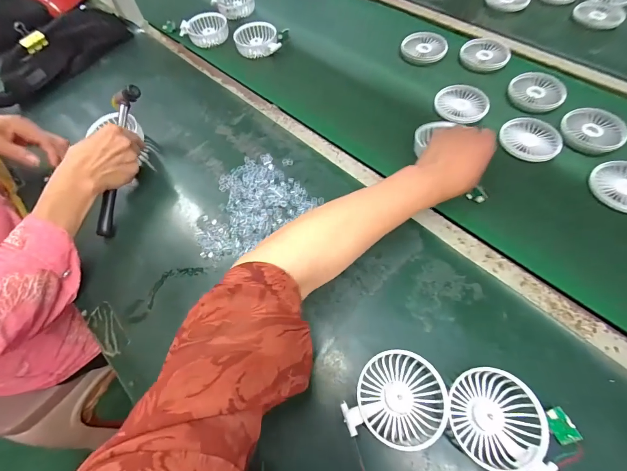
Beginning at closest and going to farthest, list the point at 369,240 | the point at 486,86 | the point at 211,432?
the point at 211,432, the point at 369,240, the point at 486,86

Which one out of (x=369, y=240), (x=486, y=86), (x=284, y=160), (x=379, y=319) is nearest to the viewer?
(x=369, y=240)

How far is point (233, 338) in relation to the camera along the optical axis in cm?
20.9

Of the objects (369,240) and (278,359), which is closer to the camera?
(278,359)

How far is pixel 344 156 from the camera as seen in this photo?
50.3cm

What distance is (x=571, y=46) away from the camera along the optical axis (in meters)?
0.615

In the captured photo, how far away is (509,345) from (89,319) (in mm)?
529

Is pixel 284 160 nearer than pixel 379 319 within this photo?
No

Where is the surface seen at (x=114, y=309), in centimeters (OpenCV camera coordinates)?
(-26.7, 9.9, 41.1)

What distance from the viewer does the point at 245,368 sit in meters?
0.199

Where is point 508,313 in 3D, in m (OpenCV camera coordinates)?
(0.237, 0.094, 0.371)

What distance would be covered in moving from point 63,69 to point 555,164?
0.945 metres

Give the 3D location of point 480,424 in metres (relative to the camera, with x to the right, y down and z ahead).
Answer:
(0.175, 0.198, 0.321)

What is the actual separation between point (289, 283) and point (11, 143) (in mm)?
504

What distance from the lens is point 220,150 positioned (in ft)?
1.718

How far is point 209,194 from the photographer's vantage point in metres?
0.484

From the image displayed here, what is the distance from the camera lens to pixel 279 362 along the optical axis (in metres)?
0.220

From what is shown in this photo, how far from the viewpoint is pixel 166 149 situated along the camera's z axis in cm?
53.7

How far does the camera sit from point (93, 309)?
0.411m

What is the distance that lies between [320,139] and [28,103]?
1.949 ft

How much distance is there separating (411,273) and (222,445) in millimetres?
304

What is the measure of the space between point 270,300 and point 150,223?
0.325 meters

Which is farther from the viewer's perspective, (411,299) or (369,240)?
(411,299)
